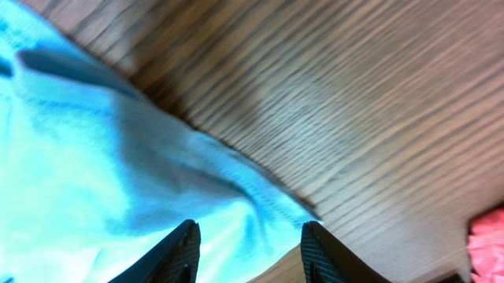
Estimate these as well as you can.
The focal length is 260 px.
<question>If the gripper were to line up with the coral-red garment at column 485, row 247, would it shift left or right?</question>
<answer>right</answer>
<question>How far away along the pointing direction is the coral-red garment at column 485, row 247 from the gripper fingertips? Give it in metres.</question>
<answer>0.083</answer>
